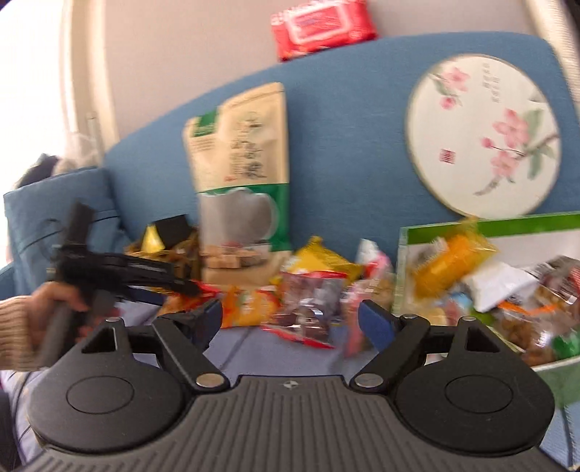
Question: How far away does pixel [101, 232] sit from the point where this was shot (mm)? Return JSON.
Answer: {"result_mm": 525}

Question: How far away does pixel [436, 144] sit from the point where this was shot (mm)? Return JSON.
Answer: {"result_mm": 275}

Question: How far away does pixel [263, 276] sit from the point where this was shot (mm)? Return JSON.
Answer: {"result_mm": 367}

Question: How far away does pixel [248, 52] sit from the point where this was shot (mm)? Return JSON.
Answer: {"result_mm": 444}

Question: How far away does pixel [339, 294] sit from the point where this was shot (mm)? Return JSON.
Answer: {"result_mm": 286}

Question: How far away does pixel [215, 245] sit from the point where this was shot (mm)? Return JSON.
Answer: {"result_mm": 379}

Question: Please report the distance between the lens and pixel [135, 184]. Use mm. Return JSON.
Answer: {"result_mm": 578}

